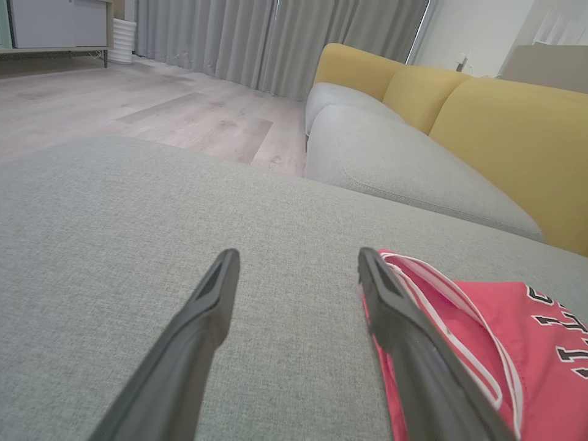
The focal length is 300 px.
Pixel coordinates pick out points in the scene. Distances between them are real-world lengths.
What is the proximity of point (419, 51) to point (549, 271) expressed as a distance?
3302 millimetres

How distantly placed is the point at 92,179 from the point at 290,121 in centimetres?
237.4

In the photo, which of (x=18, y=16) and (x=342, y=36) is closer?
(x=18, y=16)

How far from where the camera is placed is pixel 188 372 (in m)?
0.06

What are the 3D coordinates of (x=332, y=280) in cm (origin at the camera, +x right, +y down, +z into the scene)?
(3.4, 5.2, 26.0)

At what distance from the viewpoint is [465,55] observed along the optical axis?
207.9 centimetres

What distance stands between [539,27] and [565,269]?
5.814 feet

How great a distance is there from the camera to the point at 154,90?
2298mm

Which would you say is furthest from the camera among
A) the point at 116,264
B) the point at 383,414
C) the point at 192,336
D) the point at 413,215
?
the point at 413,215

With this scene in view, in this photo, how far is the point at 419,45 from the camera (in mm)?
3045

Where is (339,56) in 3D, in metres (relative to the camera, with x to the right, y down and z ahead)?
(0.391, -1.433, 2.646)

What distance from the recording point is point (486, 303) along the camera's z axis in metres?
0.24

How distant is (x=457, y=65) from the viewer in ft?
7.08

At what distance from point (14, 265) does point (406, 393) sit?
0.26m

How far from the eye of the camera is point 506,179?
0.95 meters

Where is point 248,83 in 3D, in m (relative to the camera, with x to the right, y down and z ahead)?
(-0.529, -1.608, 3.578)

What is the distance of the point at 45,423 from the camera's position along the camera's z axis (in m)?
0.14

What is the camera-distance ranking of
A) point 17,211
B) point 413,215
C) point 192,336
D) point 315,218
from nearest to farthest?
point 192,336 → point 17,211 → point 315,218 → point 413,215

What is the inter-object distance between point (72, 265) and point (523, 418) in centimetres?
31.0

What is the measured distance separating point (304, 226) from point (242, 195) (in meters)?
0.09

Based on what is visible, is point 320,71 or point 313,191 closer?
point 313,191

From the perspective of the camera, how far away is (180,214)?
0.962 feet

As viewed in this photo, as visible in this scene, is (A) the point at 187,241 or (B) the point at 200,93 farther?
(B) the point at 200,93
